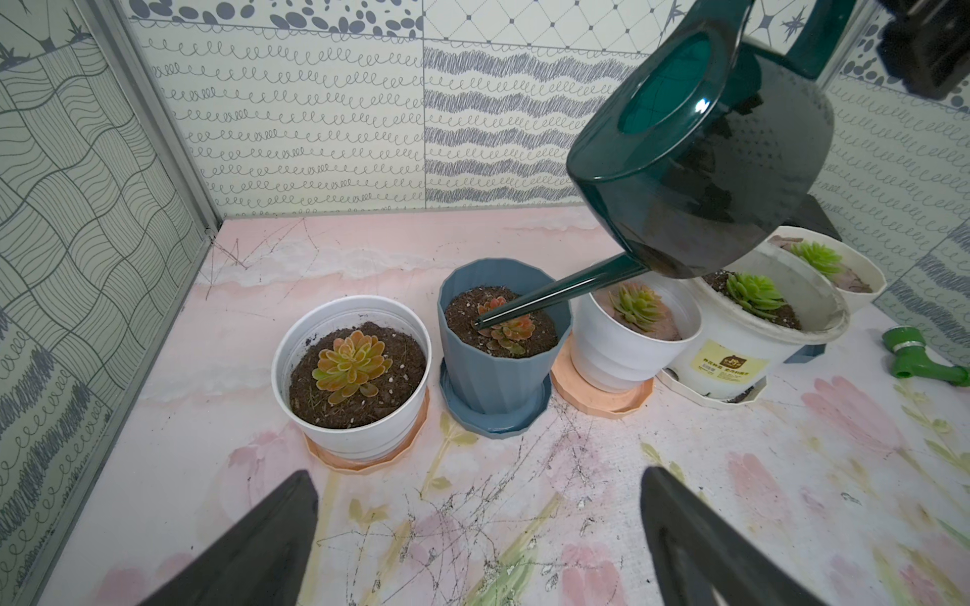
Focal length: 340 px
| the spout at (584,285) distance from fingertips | 24.2cm. |
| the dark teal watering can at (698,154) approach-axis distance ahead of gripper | 15.5cm. |
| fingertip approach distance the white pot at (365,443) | 13.0cm. |
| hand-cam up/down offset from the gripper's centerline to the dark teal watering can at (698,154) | 6.6cm up. |
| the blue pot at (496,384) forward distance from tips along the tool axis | 18.9cm. |
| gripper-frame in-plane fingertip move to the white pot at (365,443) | 9.0cm to the left; 13.3cm down. |
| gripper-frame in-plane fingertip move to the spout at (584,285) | 9.6cm to the right; 4.4cm down. |
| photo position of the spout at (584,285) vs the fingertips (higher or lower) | Higher. |
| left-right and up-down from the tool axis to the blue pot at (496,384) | 1.7cm to the right; 12.7cm down. |
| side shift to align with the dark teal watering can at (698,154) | 13.2cm to the right. |
